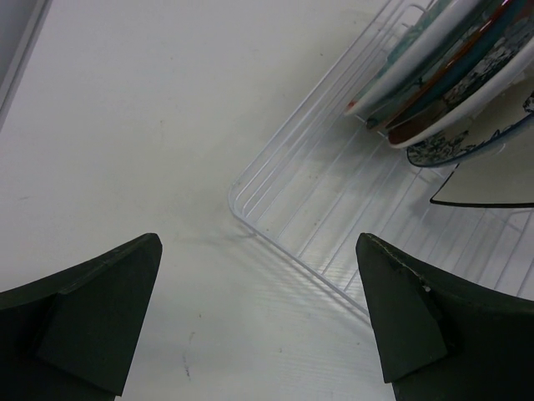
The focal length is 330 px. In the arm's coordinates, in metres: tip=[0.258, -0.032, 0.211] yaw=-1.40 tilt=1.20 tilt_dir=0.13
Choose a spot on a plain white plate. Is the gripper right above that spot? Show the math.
Plain white plate: at (409, 64)
Going straight down, the gripper lands at: (242, 280)
Error right in the picture ≈ 0.131 m
Error up in the picture ≈ 0.164 m
Picture right, in the arm's axes = (cos(yaw), sin(yaw)) = (cos(-1.40), sin(-1.40)) = (0.170, -0.985)
Picture up, in the arm's axes = (-sin(yaw), cos(yaw)) = (0.985, 0.170)
Move = error right × picture right + error up × picture up = 0.131 × (0.170, -0.985) + 0.164 × (0.985, 0.170) = (0.184, -0.101) m
Goal = tip + move = (0.258, -0.032) + (0.184, -0.101) = (0.442, -0.133) m
Distance to move = √(0.184² + (-0.101)²) = 0.210 m
Lined up (within 0.02 m)? 0.210 ≥ 0.02, so no
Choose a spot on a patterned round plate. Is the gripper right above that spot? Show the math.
Patterned round plate: at (509, 112)
Going straight down, the gripper lands at: (242, 280)
Error right in the picture ≈ 0.205 m
Error up in the picture ≈ 0.119 m
Picture right, in the arm's axes = (cos(yaw), sin(yaw)) = (cos(-1.40), sin(-1.40)) = (0.170, -0.985)
Picture up, in the arm's axes = (-sin(yaw), cos(yaw)) = (0.985, 0.170)
Move = error right × picture right + error up × picture up = 0.205 × (0.170, -0.985) + 0.119 × (0.985, 0.170) = (0.152, -0.182) m
Goal = tip + move = (0.258, -0.032) + (0.152, -0.182) = (0.410, -0.214) m
Distance to move = √(0.152² + (-0.182)²) = 0.237 m
Lined up (within 0.02 m)? 0.237 ≥ 0.02, so no
